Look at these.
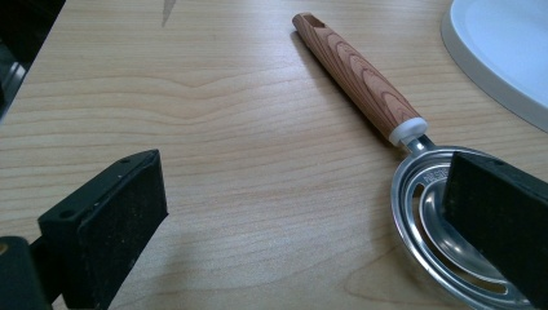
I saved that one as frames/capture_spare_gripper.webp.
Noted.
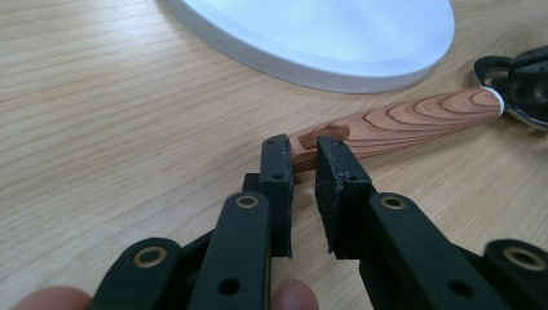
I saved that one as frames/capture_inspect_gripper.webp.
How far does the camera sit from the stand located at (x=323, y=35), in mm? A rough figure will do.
Somewhere near 150 millimeters.
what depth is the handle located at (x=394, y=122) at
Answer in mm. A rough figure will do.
Maybe 122 millimeters.
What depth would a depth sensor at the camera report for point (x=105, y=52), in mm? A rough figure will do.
About 121 millimeters.
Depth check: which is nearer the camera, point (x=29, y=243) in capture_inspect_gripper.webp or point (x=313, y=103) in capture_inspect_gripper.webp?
Point (x=29, y=243) in capture_inspect_gripper.webp, I think.
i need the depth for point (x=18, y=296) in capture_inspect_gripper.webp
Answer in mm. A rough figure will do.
Point (x=18, y=296) in capture_inspect_gripper.webp sits about 76 millimeters away.
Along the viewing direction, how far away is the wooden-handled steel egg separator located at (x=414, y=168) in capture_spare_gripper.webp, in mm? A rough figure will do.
I'd say 125 millimeters.
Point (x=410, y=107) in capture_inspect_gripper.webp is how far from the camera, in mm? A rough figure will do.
The camera is 129 millimeters from point (x=410, y=107) in capture_inspect_gripper.webp.
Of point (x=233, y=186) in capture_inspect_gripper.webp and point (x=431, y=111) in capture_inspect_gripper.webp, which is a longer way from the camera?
Point (x=431, y=111) in capture_inspect_gripper.webp is deeper.
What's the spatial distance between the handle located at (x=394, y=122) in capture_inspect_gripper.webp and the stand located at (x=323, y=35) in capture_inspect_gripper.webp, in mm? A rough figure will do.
Close to 63 millimeters.
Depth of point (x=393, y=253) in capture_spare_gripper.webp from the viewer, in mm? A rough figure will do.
About 112 millimeters from the camera.
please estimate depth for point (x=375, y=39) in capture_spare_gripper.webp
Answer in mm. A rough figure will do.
Looks like 206 millimeters.
